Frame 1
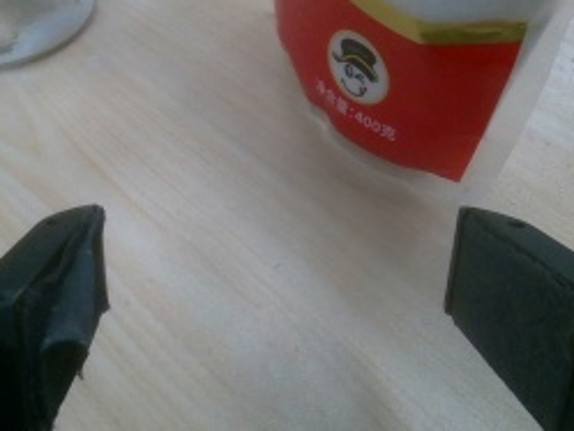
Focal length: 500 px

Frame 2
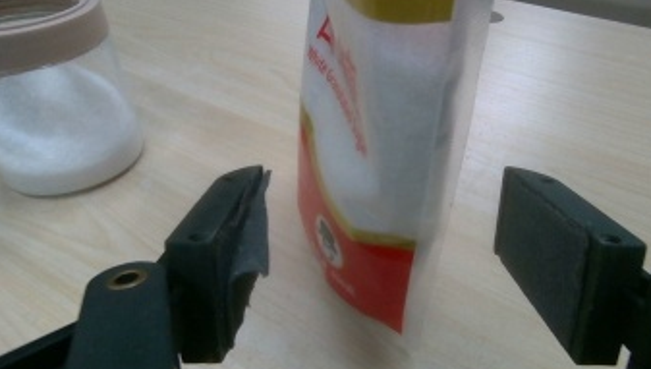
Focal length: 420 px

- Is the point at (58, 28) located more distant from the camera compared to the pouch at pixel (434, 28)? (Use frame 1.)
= yes
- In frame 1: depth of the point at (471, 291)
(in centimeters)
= 9.5
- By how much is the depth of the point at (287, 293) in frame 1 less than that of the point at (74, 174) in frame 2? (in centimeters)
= 8.6
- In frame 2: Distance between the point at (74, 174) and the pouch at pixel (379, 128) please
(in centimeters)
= 19.4
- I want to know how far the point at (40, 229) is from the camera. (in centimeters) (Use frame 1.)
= 8.1
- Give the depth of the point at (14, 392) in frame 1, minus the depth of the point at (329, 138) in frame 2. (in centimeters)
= -7.0
